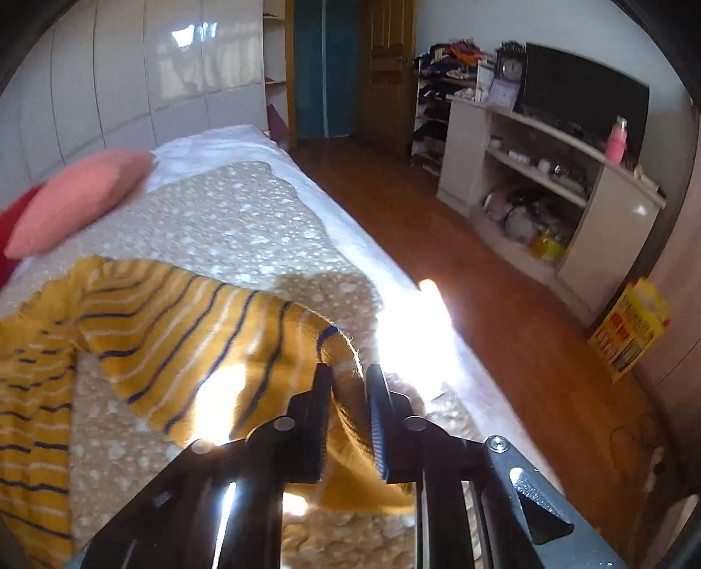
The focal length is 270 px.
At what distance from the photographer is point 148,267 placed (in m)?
0.228

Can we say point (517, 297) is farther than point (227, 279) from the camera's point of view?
Yes

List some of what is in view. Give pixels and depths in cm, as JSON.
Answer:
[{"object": "wooden floor", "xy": [504, 307], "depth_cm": 91.6}, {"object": "beige dotted bedspread", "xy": [237, 219], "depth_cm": 32.8}]

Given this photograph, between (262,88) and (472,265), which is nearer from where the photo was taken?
(472,265)

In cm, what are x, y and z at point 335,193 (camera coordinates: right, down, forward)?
(-6.1, -67.8, 159.3)

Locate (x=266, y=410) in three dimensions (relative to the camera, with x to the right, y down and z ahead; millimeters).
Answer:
(-47, 64, 145)

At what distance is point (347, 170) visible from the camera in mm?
1887

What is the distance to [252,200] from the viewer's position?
368 millimetres

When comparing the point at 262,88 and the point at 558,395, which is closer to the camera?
the point at 558,395

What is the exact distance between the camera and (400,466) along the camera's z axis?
0.216ft

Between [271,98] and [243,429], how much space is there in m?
2.751

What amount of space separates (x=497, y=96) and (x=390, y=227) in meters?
1.180

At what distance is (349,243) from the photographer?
0.964ft

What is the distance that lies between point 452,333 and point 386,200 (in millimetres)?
1452

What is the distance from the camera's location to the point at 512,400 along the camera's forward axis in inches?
25.82

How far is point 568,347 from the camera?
0.765m

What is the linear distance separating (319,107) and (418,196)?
189.7 cm

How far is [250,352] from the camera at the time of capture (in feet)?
0.556
